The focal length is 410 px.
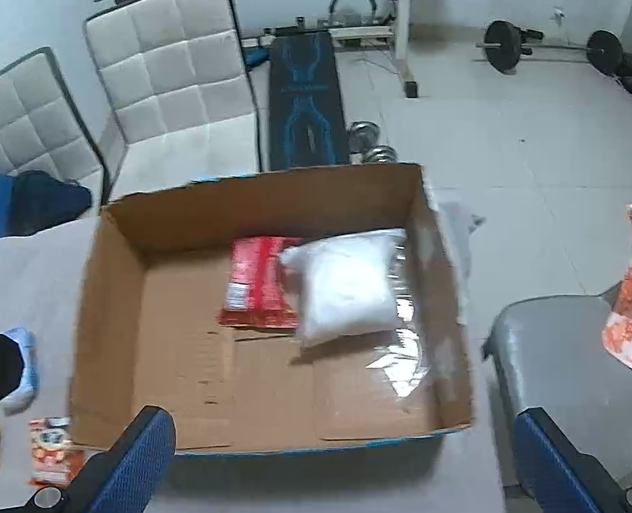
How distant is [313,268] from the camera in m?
0.387

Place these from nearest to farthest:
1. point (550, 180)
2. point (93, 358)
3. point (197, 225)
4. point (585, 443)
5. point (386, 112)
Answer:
point (93, 358) → point (197, 225) → point (585, 443) → point (550, 180) → point (386, 112)

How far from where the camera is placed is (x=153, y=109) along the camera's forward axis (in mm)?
1012

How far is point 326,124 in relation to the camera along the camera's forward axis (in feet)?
4.754

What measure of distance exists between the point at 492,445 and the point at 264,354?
24.9 cm

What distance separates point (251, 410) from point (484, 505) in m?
0.248

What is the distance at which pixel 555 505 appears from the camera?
0.069m

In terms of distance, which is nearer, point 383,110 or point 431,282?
point 431,282

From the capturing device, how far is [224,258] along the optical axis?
18.27 inches

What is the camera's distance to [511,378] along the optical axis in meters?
0.652

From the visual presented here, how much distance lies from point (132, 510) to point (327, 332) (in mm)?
293

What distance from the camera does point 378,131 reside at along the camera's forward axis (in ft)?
4.954

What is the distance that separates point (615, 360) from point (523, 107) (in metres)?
1.453

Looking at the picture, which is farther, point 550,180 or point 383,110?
point 383,110

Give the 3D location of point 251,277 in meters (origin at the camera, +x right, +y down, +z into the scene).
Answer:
(-0.067, 0.021, 0.417)

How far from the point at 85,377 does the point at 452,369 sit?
32.7cm

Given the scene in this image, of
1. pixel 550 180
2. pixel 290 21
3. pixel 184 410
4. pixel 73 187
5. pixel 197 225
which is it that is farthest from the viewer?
pixel 290 21

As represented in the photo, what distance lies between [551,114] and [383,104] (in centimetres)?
83.7

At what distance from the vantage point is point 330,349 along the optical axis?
402 mm

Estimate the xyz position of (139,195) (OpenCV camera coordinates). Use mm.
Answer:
(-180, -65, 386)

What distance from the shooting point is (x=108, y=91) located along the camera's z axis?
93.3cm

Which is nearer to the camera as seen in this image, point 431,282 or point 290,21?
point 431,282

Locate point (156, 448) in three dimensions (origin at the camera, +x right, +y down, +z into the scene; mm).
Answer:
(-44, 50, 94)
